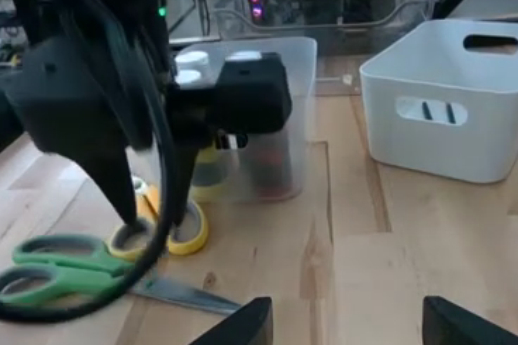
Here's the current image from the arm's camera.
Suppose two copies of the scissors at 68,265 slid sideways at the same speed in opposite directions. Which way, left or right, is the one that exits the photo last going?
right
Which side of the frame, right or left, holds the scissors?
left
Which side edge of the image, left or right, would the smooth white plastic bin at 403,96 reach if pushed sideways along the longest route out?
left
